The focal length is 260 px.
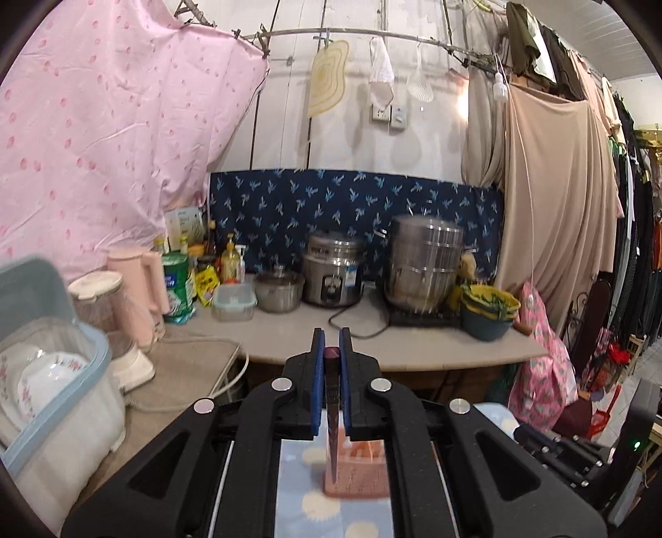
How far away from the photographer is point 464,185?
106.6 cm

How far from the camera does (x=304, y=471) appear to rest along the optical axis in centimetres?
34.4

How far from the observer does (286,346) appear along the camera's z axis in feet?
2.261

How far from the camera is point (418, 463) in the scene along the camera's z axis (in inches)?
1.63

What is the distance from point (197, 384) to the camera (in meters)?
0.449

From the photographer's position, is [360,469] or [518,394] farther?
[518,394]

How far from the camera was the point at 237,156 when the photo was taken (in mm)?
1143

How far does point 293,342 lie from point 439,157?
112.8cm

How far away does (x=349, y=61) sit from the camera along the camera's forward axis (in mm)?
1003

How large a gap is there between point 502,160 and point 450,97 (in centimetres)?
45.3

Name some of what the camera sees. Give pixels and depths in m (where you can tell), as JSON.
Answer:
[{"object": "dark red chopstick", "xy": [332, 426]}, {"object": "pink perforated utensil basket", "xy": [356, 472], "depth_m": 0.266}]

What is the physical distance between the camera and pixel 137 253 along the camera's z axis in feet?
1.612

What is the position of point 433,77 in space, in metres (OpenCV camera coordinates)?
(0.556, -1.042, 1.018)

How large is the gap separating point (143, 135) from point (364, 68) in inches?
42.76

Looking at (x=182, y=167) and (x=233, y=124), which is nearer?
(x=182, y=167)

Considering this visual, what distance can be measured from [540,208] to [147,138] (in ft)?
5.421

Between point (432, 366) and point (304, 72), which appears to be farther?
point (304, 72)

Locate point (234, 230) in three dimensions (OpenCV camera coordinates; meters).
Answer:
(-0.476, -0.184, 1.174)
